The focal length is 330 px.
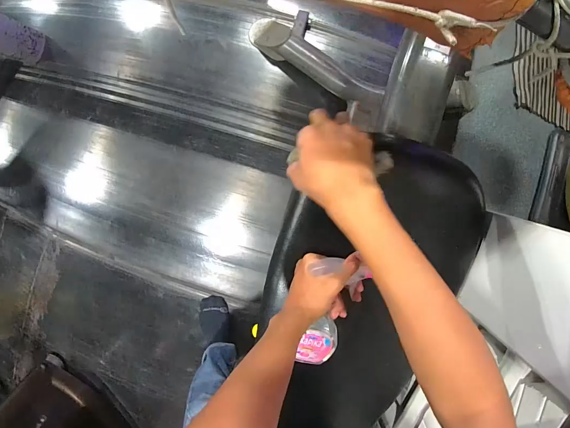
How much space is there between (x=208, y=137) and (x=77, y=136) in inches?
17.70

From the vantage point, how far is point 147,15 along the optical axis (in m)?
0.859

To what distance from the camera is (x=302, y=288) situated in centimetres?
40.9

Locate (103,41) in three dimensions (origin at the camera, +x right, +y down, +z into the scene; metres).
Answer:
(-0.619, -0.563, 0.879)

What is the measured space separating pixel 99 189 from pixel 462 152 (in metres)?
1.152

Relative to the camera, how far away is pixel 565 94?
21.9 cm

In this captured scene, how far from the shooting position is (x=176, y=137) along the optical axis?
35.75 inches

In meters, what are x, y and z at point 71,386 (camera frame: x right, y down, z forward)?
(-0.877, 0.702, 1.001)

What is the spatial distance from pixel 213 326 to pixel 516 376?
0.842 metres

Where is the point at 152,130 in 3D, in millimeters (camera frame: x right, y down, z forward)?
(-394, -242, 901)

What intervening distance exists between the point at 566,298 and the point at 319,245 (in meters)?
0.326

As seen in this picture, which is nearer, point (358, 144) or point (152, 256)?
point (358, 144)

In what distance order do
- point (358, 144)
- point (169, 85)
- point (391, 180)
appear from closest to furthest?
point (358, 144), point (391, 180), point (169, 85)

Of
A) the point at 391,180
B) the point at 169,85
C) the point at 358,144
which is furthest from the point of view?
the point at 169,85

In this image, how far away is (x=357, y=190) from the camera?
0.299 meters

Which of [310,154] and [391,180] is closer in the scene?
[310,154]

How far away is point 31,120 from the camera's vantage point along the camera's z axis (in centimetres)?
89.5

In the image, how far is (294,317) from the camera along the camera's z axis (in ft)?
1.234

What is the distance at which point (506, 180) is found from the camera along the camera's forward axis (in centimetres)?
93.6

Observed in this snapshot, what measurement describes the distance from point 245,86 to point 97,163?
51.4 cm

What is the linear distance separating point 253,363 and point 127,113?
2.825ft

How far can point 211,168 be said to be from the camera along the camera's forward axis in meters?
0.947
